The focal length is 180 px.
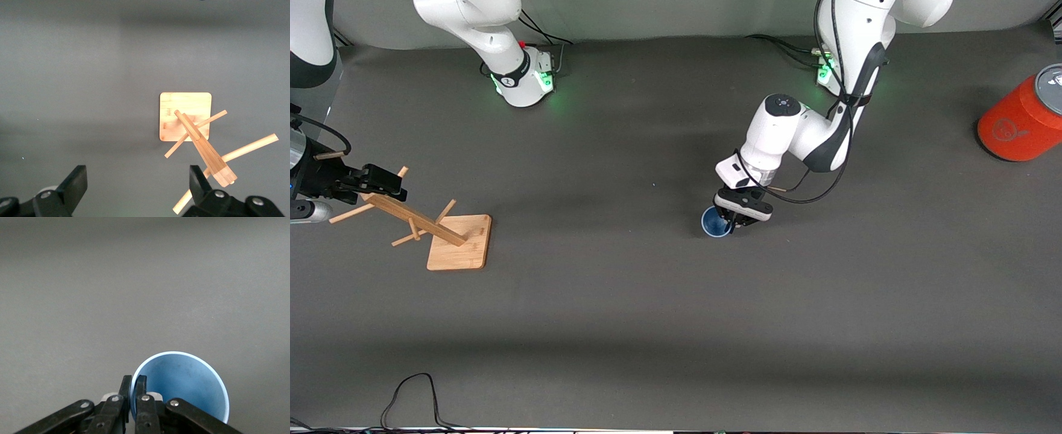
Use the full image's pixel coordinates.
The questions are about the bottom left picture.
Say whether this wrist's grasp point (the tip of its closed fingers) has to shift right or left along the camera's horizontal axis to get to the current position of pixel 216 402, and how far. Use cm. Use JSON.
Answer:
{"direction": "right", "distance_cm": 7.1}

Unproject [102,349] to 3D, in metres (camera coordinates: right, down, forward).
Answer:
(-0.066, 0.033, 0.266)

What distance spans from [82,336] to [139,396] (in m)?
0.180

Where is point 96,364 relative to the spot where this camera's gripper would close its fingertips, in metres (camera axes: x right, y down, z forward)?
(-0.063, -0.007, 0.094)

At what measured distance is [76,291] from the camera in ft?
0.969

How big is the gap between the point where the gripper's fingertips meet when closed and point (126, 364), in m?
0.099

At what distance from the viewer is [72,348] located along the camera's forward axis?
263 millimetres

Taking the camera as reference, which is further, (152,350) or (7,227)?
(7,227)

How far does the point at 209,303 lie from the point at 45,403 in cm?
29.6

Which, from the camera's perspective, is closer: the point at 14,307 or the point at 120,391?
the point at 120,391

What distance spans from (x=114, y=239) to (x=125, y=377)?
0.284m

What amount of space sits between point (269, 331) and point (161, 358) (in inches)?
9.36

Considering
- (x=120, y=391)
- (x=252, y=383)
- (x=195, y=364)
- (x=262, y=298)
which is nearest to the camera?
(x=120, y=391)

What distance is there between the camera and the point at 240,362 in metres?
0.277

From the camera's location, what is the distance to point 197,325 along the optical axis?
0.292 m

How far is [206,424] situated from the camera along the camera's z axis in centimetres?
9.2

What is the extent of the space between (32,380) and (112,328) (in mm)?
133

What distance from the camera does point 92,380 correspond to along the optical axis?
0.250 meters

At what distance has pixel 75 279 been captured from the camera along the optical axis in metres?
0.303

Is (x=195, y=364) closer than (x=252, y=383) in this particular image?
Yes

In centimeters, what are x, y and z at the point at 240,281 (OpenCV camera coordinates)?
(17.8, -8.6, 33.0)

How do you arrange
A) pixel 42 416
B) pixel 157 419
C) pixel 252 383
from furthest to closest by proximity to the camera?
pixel 252 383 → pixel 42 416 → pixel 157 419

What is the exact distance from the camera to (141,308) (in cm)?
29.5

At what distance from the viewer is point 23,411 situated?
230 millimetres

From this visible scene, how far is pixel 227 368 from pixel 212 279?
0.161m

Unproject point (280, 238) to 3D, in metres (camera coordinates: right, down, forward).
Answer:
(0.290, -0.194, 0.377)

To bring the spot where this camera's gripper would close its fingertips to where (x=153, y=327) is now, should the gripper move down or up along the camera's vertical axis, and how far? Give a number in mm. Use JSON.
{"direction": "up", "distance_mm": 63}
